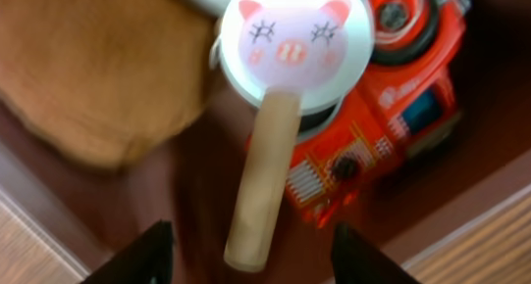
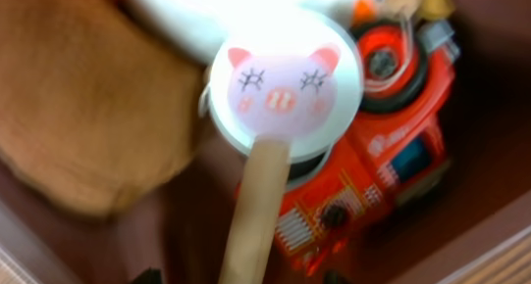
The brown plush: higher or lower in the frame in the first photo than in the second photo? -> higher
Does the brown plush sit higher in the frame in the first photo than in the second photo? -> yes
